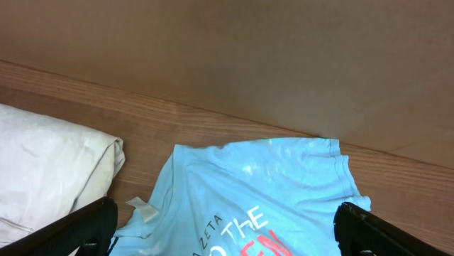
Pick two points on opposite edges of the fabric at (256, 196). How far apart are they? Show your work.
Physical size ~ 38.1 cm
Edge pixels: (151, 197), (361, 196)
Size in the image = sqrt((361 - 151)**2 + (197 - 196)**2) = 210 px
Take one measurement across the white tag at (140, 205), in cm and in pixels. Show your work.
Physical size ~ 4.5 cm
Edge pixels: (133, 198), (152, 217)
Size in the image = sqrt((152 - 133)**2 + (217 - 198)**2) = 27 px
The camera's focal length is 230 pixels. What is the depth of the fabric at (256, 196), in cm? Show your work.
Depth = focal length * physical size / size in the image = 230 * 38.1 / 210 = 41.7 cm
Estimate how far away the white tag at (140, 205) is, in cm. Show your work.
Depth = focal length * physical size / size in the image = 230 * 4.5 / 27 = 38.3 cm
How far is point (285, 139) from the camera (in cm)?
45.5
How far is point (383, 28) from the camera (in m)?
0.199
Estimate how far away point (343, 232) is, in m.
0.089
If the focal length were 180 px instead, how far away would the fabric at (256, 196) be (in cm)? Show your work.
Depth = focal length * physical size / size in the image = 180 * 38.1 / 210 = 32.7 cm
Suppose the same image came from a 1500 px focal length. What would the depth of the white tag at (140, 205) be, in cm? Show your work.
Depth = focal length * physical size / size in the image = 1500 * 4.5 / 27 = 250.0 cm
